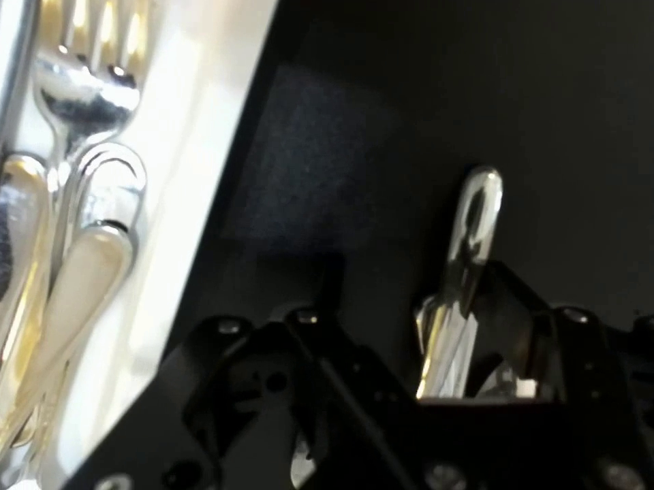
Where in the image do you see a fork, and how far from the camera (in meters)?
(87, 95), 0.135 meters

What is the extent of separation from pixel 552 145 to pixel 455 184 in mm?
33

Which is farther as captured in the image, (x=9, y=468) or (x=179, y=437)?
(x=9, y=468)

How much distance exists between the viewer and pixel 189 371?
103mm

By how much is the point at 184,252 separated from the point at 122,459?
0.270 feet

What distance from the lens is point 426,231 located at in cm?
16.7

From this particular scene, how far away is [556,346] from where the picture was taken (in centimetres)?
10.4

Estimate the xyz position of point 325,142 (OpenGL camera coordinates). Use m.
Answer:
(-0.001, 0.031, -0.152)

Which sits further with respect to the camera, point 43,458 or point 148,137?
point 43,458

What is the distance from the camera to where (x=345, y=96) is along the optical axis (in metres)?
0.148

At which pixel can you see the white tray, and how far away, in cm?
(213,102), 14.0 cm

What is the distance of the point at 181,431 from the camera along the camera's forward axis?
0.086m

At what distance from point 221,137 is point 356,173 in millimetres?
43

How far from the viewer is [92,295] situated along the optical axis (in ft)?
0.506

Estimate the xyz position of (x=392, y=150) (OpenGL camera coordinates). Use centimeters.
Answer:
(2.0, 2.9, -15.6)

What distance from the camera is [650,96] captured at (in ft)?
0.521

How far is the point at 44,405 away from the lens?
0.540 feet

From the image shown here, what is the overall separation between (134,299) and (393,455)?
111 mm

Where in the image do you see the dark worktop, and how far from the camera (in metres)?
[601,122], 0.160 metres

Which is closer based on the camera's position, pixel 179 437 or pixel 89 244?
pixel 179 437
